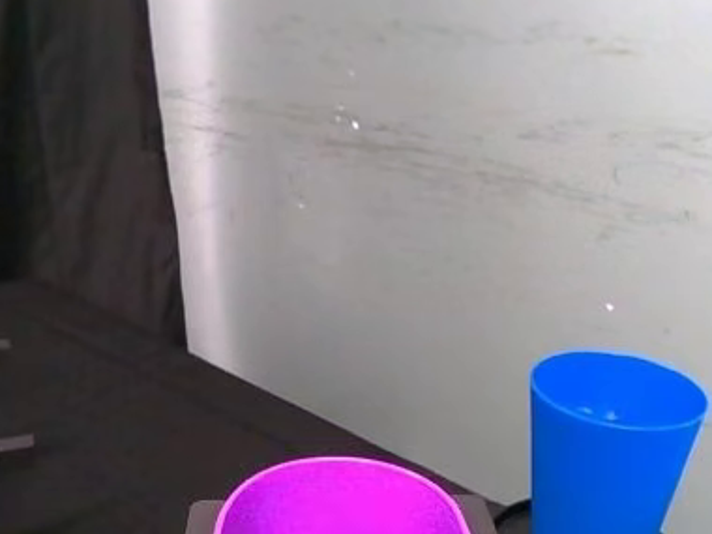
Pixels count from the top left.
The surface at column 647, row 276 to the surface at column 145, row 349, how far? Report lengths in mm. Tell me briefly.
479 millimeters or so.

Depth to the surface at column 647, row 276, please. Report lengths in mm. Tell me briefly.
710 millimeters or so.

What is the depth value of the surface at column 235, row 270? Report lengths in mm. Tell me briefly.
Close to 1089 millimeters.

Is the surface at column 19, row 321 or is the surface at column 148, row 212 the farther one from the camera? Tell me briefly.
The surface at column 148, row 212 lies farther out.

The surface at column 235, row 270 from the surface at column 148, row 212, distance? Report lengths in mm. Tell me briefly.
That's roughly 164 millimeters.

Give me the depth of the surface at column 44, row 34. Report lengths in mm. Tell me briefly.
Around 858 millimeters.

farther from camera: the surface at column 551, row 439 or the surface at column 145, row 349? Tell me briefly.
That would be the surface at column 145, row 349.

